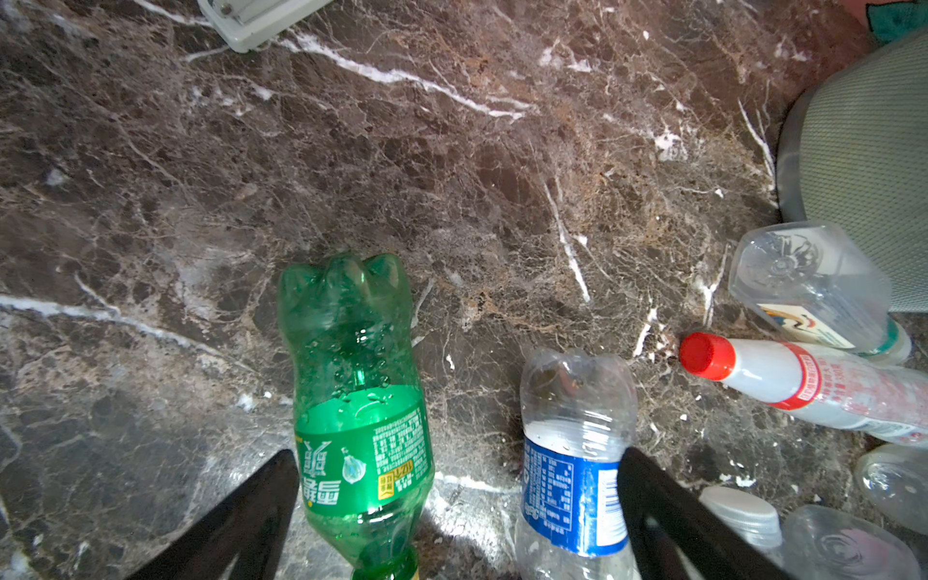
If a visual-servo error is the green bottle at (351, 392)'s pixel position minus the blue-labelled bottle at (571, 453)'s, does the x part of that error point left or right? left
A tight bounding box around the blue-labelled bottle at (571, 453) must grow to also include the green bottle at (351, 392). Which side edge has to be pushed outward, the right or left one? left
